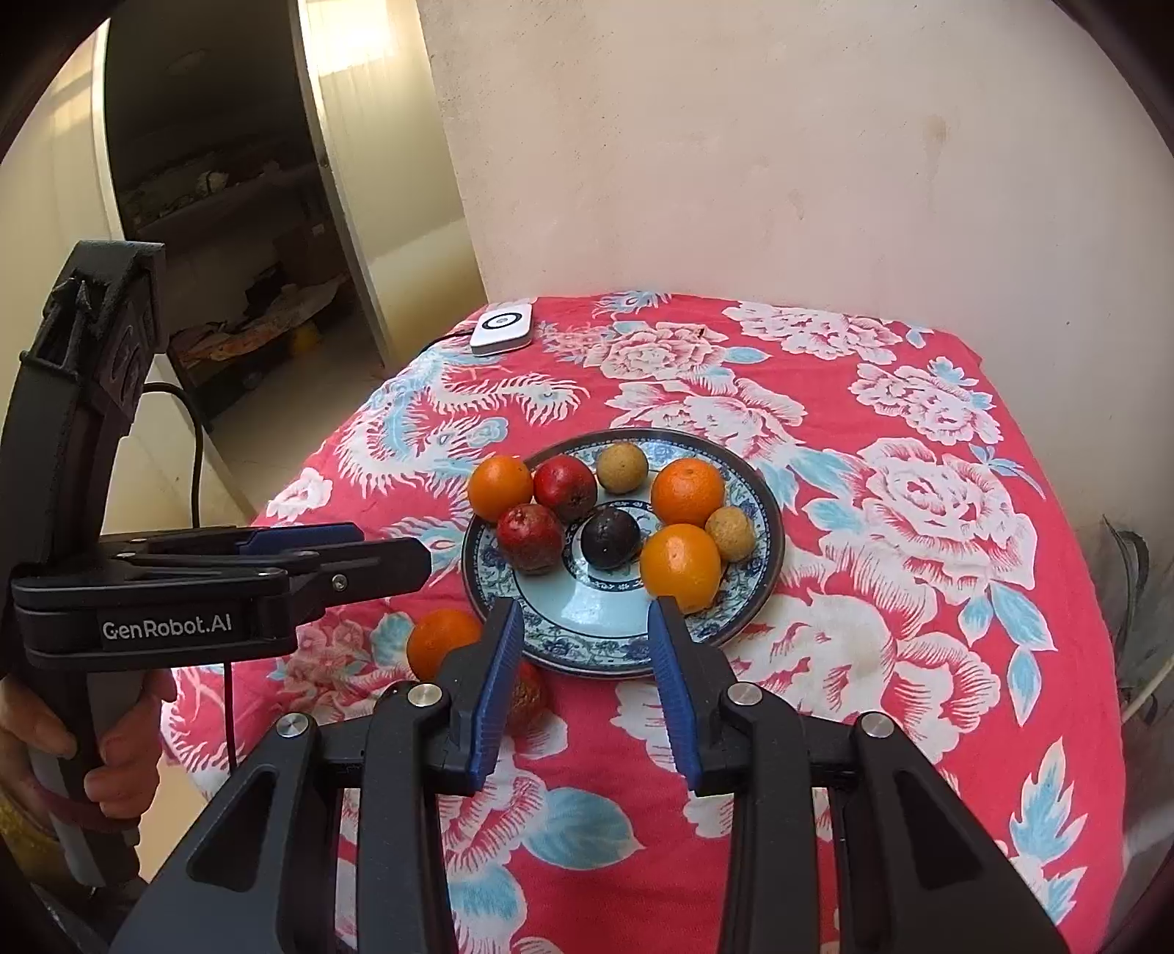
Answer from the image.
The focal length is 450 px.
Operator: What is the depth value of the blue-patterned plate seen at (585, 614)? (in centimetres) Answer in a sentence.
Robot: The camera is separated from the blue-patterned plate seen at (585, 614) by 18.8 centimetres.
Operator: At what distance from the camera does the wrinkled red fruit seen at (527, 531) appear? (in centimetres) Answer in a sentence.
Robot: In this image, the depth of the wrinkled red fruit seen at (527, 531) is roughly 18.7 centimetres.
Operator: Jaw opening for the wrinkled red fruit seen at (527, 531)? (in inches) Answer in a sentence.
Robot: Width-wise, the wrinkled red fruit seen at (527, 531) comes in at 1.1 inches.
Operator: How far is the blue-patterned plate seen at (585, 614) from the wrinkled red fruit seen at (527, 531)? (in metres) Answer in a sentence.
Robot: A straight line from the blue-patterned plate seen at (585, 614) to the wrinkled red fruit seen at (527, 531) would be 0.043 metres long.
